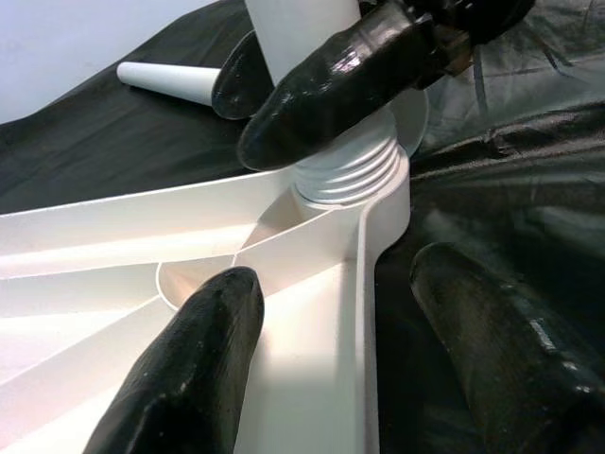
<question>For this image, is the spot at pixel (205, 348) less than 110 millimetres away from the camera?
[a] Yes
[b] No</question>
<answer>a</answer>
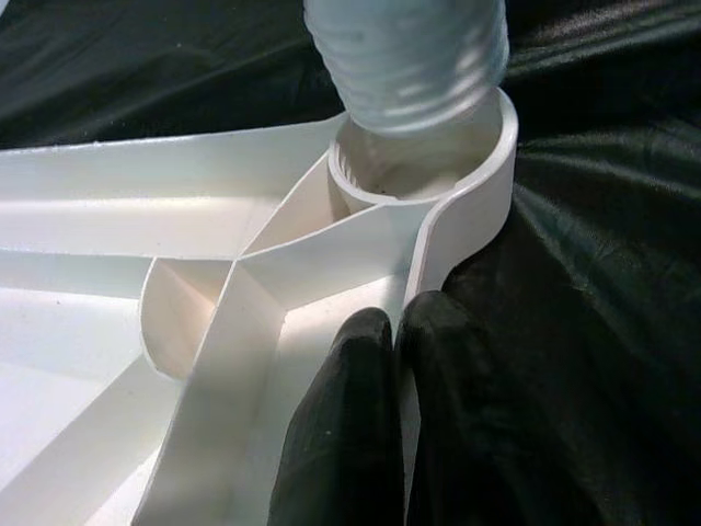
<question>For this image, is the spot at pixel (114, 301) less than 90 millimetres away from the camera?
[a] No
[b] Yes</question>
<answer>a</answer>
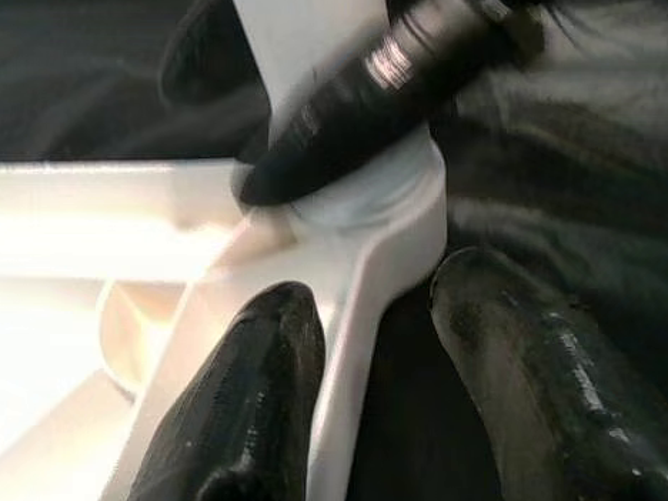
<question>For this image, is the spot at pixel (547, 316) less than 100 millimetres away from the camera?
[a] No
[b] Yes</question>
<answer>b</answer>
